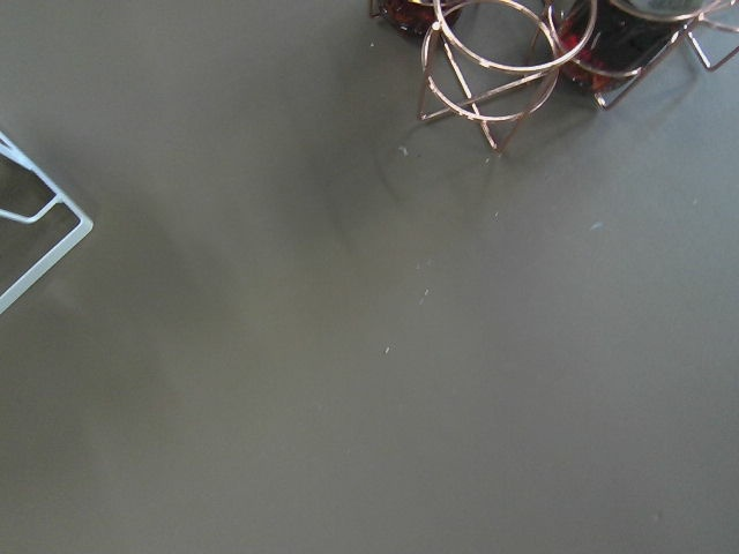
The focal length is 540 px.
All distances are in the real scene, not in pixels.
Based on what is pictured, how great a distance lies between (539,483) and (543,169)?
0.217 meters

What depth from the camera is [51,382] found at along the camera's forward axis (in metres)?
0.357

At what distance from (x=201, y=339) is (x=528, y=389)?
8.80 inches

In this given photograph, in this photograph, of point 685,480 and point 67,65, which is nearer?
point 685,480

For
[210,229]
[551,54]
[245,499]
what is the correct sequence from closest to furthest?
[245,499], [210,229], [551,54]

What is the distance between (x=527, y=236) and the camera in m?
0.380

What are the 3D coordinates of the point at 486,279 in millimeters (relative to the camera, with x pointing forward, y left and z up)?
(374, -81, 0)

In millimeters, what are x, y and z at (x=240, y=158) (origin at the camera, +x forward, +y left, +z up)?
(383, 92, 87)

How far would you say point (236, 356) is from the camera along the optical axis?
14.26 inches

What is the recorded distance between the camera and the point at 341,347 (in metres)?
0.365

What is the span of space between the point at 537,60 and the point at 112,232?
33.2 cm

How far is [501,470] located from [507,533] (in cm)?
4.0

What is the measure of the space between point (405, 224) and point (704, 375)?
230 mm

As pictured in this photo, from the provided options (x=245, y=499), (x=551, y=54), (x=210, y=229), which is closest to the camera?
(x=245, y=499)

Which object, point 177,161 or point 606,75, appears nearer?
point 606,75

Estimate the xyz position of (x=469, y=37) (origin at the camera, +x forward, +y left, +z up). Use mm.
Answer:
(402, -74, 182)

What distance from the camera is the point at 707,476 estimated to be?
357 millimetres

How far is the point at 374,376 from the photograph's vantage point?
36.2 cm

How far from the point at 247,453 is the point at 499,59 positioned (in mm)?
333

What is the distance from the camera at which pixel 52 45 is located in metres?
0.393

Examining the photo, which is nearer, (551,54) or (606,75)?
(606,75)

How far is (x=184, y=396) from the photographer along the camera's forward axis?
0.358 metres

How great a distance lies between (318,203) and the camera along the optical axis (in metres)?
0.380
